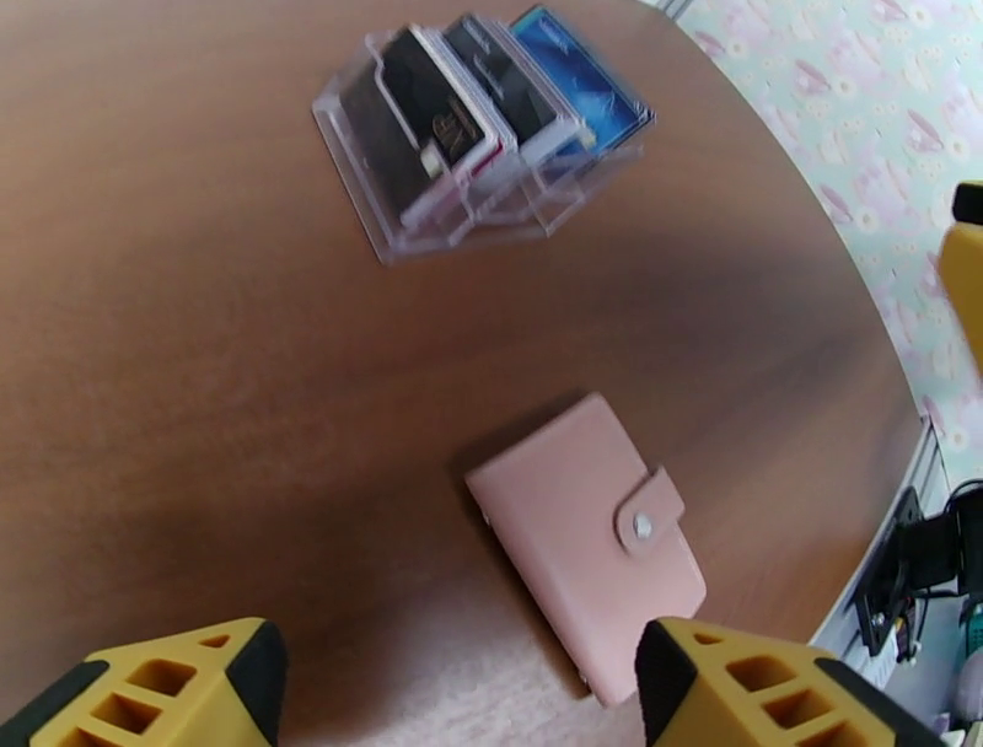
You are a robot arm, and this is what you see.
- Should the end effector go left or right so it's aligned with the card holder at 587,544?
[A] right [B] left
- [A]
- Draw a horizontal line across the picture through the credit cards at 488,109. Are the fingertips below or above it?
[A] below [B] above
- [A]
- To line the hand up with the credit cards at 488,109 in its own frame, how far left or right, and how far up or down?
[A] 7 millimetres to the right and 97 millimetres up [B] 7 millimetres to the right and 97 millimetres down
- [A]
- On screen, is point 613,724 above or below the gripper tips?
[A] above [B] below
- [B]
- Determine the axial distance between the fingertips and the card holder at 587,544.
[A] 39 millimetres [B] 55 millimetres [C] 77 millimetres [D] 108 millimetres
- [C]
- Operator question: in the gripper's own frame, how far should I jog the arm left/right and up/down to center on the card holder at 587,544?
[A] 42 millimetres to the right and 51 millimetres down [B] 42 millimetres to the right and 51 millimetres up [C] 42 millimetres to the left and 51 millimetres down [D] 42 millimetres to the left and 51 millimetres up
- [A]
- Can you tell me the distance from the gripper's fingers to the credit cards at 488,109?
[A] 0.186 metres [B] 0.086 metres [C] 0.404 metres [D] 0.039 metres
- [A]
